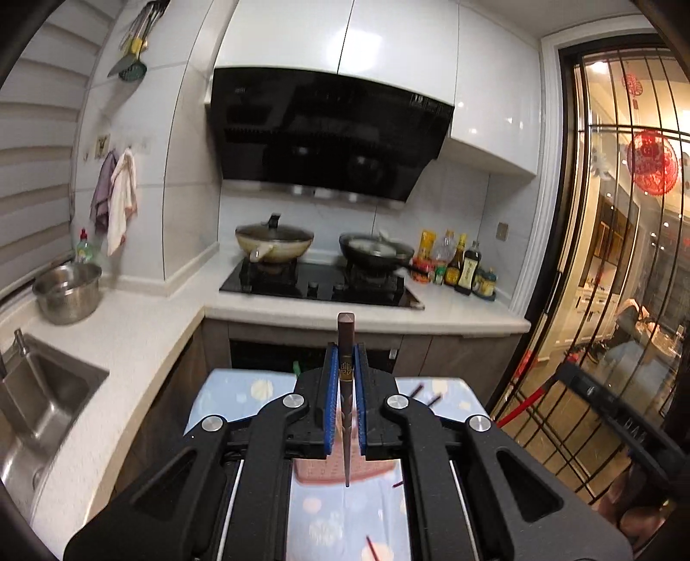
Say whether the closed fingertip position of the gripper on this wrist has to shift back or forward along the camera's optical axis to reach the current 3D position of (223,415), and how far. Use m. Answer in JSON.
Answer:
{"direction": "forward", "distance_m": 0.313}

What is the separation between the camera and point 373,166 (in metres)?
1.08

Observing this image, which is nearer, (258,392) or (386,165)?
(258,392)

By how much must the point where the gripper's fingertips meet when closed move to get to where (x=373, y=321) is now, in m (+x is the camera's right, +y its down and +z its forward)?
(0.089, 0.098, 0.707)

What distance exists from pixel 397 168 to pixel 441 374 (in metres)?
0.90

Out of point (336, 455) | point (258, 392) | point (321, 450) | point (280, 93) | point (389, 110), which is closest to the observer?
point (321, 450)

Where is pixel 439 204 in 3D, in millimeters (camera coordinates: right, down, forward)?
(508, -409, 1344)

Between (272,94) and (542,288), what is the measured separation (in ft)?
4.43

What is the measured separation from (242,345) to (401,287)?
2.159 feet

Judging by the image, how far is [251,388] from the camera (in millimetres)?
530

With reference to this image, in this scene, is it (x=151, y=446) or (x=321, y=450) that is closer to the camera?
(x=321, y=450)

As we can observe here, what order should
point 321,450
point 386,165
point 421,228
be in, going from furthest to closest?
point 421,228 → point 386,165 → point 321,450

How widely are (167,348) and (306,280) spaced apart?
636mm

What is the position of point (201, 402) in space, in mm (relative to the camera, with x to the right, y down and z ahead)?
(-305, 259, 457)

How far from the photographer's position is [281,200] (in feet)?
4.00

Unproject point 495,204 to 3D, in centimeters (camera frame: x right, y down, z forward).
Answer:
(83.9, -42.2, 128.0)

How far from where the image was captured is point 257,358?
0.85 metres

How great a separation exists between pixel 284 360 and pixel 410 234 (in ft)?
3.00

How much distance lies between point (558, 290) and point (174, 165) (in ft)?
4.97

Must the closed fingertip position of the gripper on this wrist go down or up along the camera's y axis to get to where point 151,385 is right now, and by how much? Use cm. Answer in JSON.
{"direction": "down", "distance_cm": 17.6}

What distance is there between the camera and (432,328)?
884 mm

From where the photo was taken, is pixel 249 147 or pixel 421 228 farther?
pixel 421 228

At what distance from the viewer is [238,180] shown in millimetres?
1096

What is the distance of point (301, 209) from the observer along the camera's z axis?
4.104 ft

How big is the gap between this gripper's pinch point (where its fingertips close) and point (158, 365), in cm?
53.6

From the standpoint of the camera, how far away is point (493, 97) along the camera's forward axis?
0.79 metres

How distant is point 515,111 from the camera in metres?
0.82
